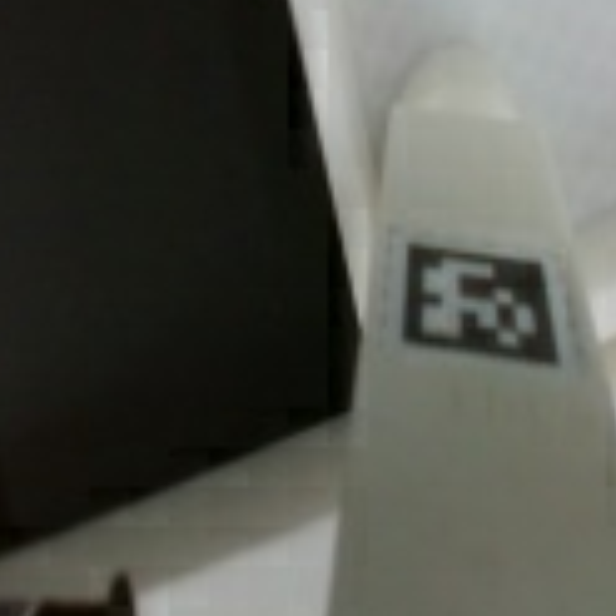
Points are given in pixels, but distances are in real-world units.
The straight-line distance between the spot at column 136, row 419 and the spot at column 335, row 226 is 6 cm.
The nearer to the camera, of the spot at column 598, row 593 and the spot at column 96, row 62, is the spot at column 598, row 593.
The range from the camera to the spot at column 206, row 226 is 21 cm.
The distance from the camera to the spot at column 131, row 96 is 20 cm.
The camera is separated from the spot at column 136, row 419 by 22 cm.
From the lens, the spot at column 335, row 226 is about 20 cm away.
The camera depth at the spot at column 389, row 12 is 18 cm.
